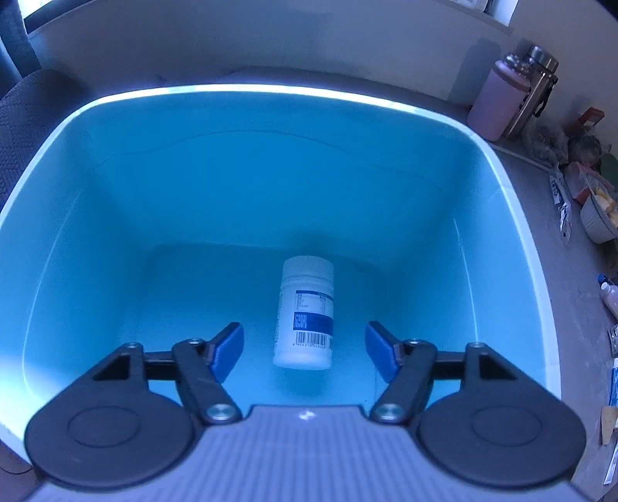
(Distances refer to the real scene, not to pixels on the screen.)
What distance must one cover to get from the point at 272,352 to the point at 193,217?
144mm

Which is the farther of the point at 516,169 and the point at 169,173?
the point at 516,169

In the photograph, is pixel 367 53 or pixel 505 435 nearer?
pixel 505 435

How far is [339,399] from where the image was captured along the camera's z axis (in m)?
0.204

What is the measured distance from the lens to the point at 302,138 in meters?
0.186

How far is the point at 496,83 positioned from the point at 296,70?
42.8 cm

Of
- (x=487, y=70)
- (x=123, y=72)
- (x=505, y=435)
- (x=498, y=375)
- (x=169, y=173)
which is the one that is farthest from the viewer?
(x=123, y=72)

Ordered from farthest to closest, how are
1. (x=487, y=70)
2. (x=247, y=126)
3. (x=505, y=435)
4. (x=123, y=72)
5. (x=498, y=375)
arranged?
1. (x=123, y=72)
2. (x=487, y=70)
3. (x=247, y=126)
4. (x=498, y=375)
5. (x=505, y=435)

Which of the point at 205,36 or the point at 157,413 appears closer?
the point at 157,413

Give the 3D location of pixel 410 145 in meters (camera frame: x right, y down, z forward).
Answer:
(0.076, -0.079, 0.184)

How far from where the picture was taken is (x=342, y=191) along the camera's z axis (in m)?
0.227

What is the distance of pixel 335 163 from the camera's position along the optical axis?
0.669 feet

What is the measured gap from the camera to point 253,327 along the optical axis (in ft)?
0.749

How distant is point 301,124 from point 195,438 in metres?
0.184

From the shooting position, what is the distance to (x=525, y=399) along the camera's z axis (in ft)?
0.146

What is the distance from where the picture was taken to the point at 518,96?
0.381 meters

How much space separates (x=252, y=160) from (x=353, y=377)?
18.6 cm

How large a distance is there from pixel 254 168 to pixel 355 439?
0.652ft

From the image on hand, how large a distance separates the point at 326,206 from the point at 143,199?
0.554 ft

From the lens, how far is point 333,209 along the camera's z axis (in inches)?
9.54

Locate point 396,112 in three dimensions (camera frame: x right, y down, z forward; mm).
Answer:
(62, -94, 166)

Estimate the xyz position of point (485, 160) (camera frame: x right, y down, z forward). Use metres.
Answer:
(0.126, -0.065, 0.161)

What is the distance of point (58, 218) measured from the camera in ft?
0.433
